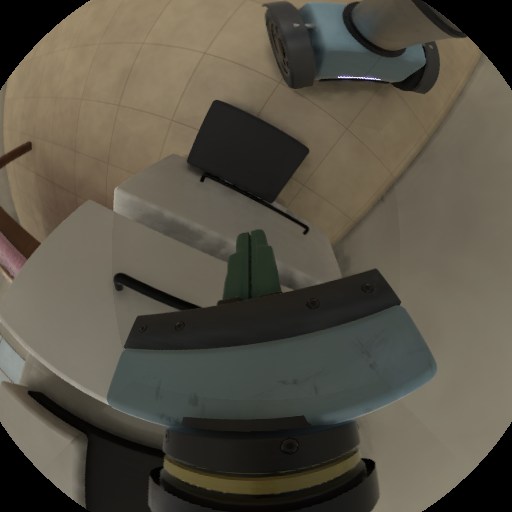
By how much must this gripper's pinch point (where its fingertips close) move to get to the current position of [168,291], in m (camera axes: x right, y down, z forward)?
(-0.147, 0.073, 0.134)

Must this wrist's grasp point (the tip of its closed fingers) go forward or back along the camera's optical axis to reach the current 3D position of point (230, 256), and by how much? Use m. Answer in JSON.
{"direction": "back", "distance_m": 0.031}

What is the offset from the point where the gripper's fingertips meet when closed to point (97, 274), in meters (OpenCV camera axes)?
(-0.261, 0.043, 0.073)

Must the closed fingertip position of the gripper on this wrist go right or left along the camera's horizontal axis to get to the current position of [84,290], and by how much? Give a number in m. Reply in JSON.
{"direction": "left", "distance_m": 0.267}

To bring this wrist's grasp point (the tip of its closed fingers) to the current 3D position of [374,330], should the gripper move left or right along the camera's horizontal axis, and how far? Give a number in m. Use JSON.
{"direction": "right", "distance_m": 0.036}

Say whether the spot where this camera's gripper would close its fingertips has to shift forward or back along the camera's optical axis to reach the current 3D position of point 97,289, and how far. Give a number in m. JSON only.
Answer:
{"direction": "forward", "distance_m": 0.060}

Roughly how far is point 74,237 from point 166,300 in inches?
9.71

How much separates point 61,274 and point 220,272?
1.032 feet

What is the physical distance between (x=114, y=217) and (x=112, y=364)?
293mm

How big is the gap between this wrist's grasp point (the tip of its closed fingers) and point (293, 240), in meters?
0.551

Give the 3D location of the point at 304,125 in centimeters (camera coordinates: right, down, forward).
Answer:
(21.1, -56.9, 64.3)

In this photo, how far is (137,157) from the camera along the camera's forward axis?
74.6 centimetres

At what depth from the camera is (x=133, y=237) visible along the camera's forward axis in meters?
0.310

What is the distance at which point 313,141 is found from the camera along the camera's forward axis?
68.9cm

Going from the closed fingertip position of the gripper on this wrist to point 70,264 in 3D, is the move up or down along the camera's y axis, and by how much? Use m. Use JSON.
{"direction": "down", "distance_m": 0.027}

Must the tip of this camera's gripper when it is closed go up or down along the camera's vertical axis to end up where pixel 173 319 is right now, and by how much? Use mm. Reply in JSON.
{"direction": "down", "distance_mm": 38}

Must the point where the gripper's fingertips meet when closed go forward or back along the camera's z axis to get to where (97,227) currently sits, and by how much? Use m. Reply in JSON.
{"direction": "forward", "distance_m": 0.119}

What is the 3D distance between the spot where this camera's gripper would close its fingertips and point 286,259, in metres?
0.435

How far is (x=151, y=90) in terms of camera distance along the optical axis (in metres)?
0.509

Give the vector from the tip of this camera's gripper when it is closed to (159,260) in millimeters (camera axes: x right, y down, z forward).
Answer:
(-179, 21, 161)
